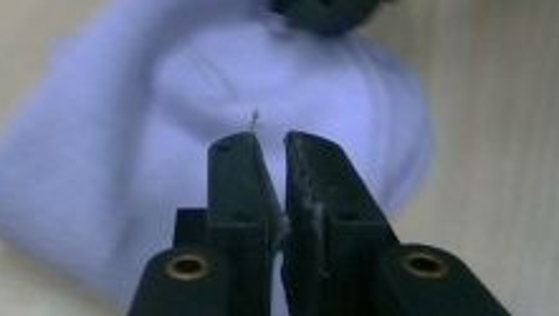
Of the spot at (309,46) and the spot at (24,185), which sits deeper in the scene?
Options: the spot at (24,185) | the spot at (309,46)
the spot at (309,46)
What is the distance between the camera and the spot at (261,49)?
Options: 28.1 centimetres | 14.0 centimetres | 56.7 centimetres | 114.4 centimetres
14.0 centimetres
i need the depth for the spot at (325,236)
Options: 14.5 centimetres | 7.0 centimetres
7.0 centimetres
